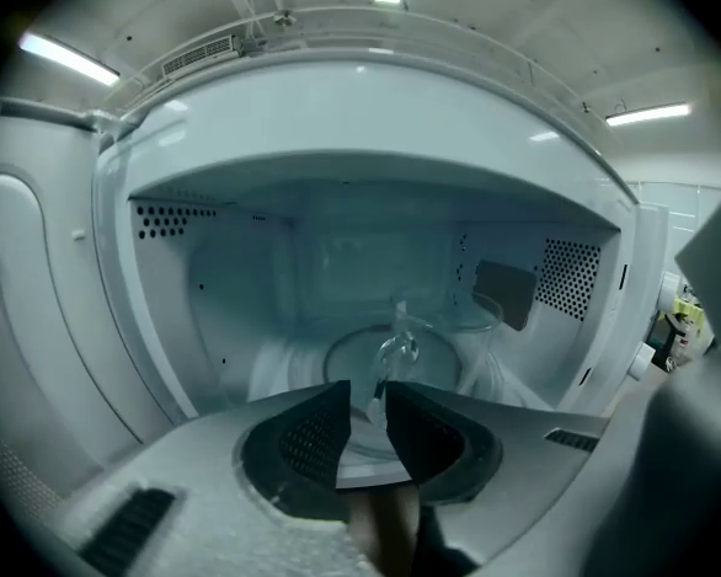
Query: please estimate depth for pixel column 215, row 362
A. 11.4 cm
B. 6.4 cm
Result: A. 11.4 cm
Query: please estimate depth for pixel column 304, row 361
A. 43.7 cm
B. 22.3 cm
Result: B. 22.3 cm
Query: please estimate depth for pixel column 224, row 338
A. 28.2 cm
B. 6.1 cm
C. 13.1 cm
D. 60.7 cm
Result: C. 13.1 cm
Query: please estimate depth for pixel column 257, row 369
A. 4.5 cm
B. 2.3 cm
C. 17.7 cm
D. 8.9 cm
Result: C. 17.7 cm
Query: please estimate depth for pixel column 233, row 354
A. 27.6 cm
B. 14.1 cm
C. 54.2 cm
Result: B. 14.1 cm
